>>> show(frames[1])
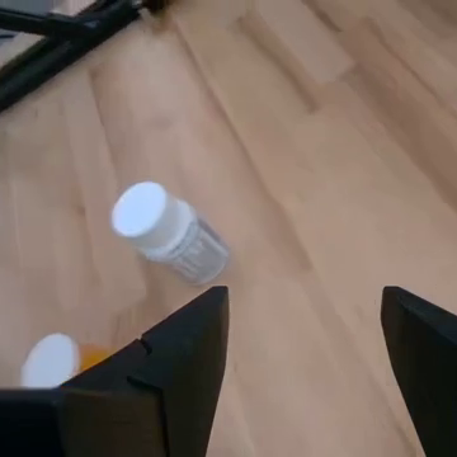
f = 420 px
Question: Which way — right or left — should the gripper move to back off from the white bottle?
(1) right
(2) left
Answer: 1

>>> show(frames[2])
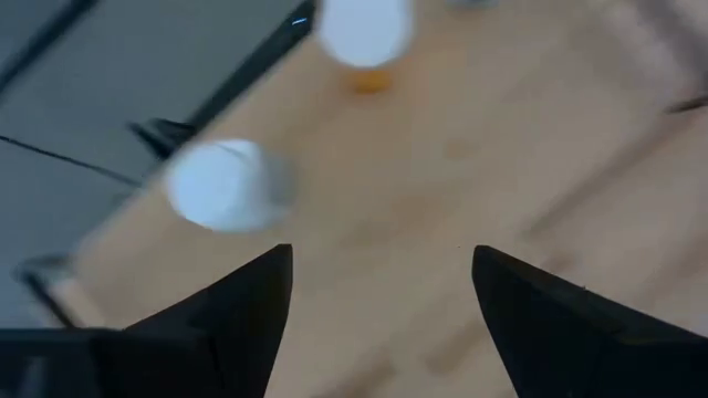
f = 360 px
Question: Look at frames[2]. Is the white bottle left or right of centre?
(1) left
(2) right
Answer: 1

